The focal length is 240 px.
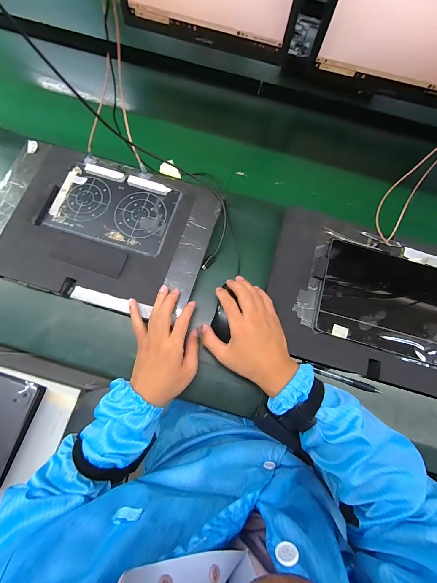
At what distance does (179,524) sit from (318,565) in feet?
0.461

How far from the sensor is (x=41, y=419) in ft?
1.500

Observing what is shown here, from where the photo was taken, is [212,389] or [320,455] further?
[212,389]

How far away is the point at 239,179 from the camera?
0.492 meters

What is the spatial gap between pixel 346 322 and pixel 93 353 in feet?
1.376

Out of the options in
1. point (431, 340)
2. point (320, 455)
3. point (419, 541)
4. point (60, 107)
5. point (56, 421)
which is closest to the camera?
point (419, 541)

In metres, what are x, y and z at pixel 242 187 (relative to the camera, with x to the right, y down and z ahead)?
(0.049, -0.211, 0.482)

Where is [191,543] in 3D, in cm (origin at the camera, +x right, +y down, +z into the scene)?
(-2.6, 24.3, 22.9)

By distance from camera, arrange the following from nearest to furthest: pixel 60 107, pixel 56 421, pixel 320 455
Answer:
pixel 320 455 → pixel 56 421 → pixel 60 107

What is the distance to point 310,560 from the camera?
21.5 centimetres

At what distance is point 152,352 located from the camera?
1.126 feet

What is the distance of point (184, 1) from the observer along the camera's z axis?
467mm

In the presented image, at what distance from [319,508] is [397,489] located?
0.114 m

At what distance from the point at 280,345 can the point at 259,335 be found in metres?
0.039

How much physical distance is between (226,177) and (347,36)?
33.4 cm

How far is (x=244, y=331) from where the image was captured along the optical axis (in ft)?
1.119

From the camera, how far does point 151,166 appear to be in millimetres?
477

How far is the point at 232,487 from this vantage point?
0.347 metres

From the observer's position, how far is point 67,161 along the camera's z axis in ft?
1.443

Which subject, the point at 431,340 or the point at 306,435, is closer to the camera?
the point at 306,435

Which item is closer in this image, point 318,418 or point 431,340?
point 318,418

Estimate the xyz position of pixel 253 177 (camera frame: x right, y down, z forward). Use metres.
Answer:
(0.073, -0.240, 0.500)

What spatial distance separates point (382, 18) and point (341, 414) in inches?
25.68
